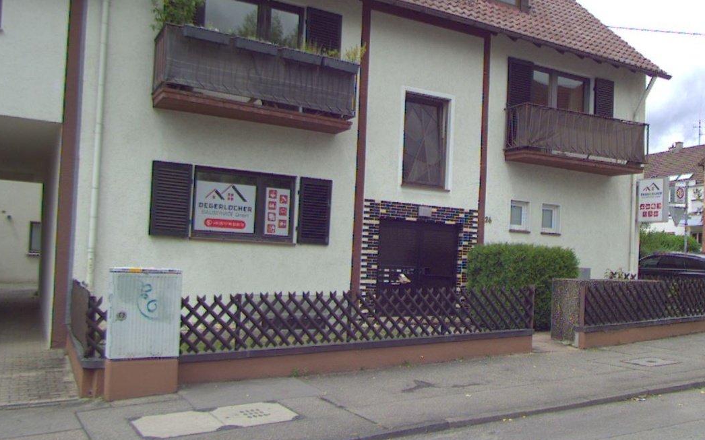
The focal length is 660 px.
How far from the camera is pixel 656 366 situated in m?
9.08

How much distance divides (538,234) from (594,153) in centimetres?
274

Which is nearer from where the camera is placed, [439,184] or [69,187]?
[69,187]

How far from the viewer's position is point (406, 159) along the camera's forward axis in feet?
47.4

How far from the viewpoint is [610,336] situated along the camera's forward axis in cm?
1161

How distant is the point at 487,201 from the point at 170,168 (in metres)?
7.01

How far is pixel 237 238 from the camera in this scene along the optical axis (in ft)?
40.9

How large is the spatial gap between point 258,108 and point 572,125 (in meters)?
7.57

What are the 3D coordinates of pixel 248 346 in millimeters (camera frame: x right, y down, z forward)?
(-1619, 1896, 10495)

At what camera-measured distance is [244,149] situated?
12576 mm

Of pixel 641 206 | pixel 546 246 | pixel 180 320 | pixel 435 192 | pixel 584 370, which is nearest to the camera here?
pixel 180 320

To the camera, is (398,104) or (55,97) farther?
(398,104)

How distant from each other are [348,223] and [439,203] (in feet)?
7.36

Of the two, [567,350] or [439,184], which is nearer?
[567,350]

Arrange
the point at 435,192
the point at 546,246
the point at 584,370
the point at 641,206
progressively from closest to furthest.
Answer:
1. the point at 584,370
2. the point at 546,246
3. the point at 435,192
4. the point at 641,206

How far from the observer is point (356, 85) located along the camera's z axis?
1373 centimetres

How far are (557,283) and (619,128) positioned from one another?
18.4 ft

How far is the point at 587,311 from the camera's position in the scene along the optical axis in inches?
449

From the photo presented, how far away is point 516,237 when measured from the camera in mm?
15456

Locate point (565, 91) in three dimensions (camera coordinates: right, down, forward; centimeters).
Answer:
(561, -324, 1719)

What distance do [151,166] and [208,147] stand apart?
3.55 ft

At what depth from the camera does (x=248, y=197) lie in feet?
41.7

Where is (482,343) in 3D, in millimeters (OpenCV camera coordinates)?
(2044, 1869, 10248)
